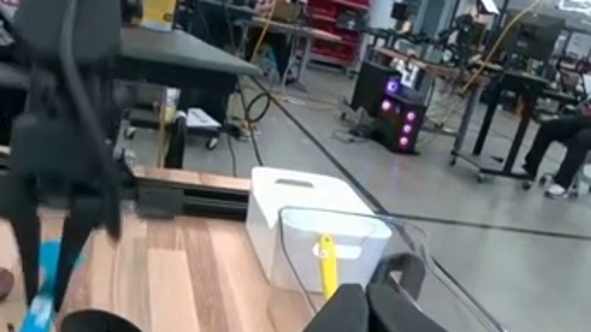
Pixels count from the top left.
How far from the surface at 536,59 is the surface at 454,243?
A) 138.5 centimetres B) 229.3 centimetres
B
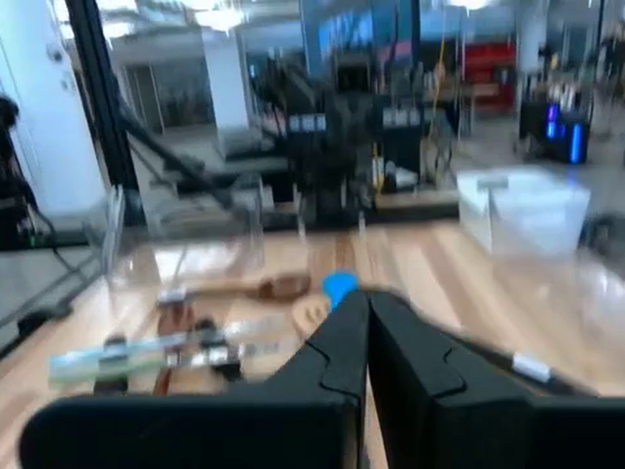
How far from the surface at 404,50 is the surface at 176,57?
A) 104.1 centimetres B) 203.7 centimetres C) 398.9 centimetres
C
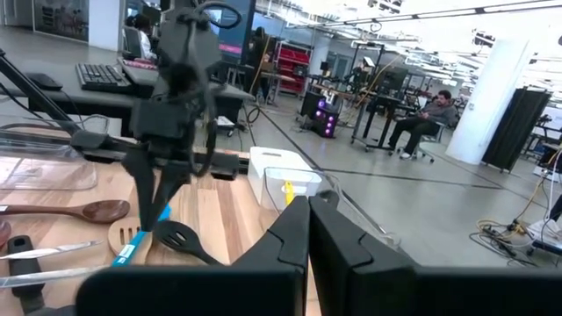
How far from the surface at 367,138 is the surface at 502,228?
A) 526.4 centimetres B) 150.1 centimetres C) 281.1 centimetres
C
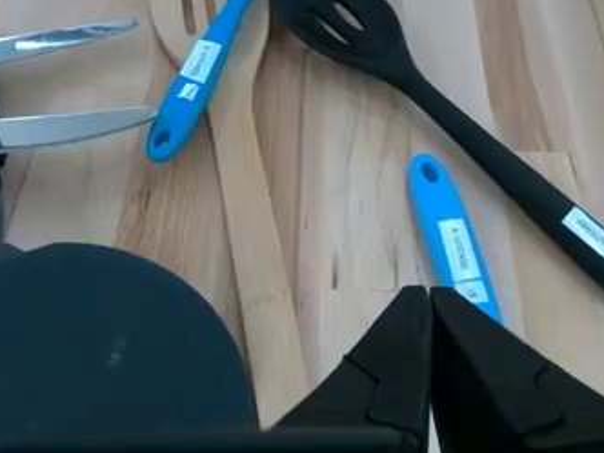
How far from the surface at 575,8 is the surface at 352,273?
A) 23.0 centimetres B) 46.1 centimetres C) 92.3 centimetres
A
